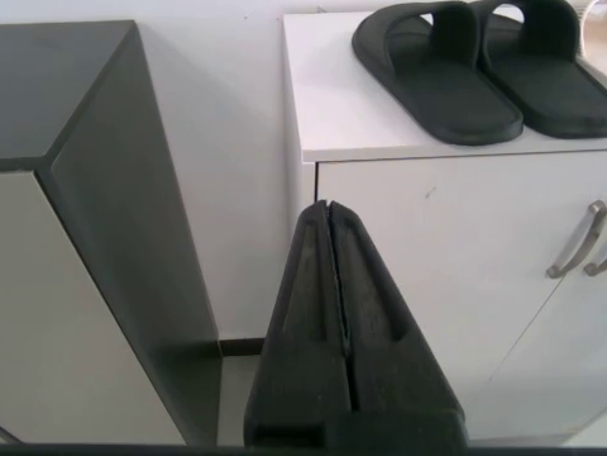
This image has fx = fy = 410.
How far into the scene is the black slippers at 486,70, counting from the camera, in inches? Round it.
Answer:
approximately 11 inches
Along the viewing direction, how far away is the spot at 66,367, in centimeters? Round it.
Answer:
approximately 40 centimeters
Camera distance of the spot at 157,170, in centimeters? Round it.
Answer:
approximately 46 centimeters
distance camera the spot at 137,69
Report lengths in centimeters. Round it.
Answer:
approximately 40 centimeters
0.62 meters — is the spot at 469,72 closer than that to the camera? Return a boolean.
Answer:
true
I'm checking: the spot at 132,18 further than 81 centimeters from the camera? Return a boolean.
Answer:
false
